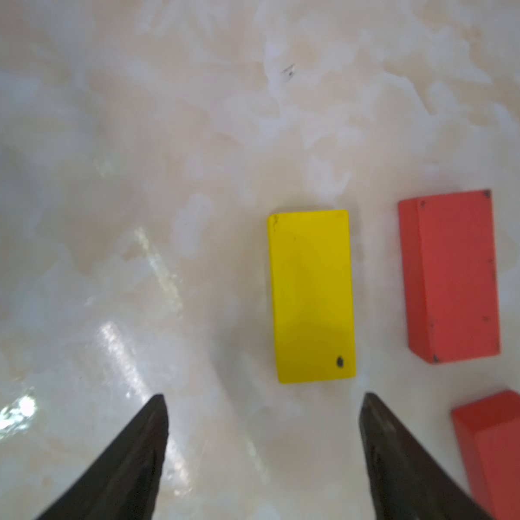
- If the end effector should aim straight at the yellow brick at (x=311, y=297), what in-plane move is needed? Answer in centimeters.
- Approximately 1.7 centimetres to the right and 2.6 centimetres up.
- lateral offset of the red brick at (x=451, y=274) from the gripper fingers? Answer in centimeters.
- Looks like 6.9 centimetres to the right.
- In the wrist camera, up or down from the end effector centerline, how far is the red brick at (x=451, y=274)? Answer in centimeters.
- That's 3.2 centimetres up, gripper frame.
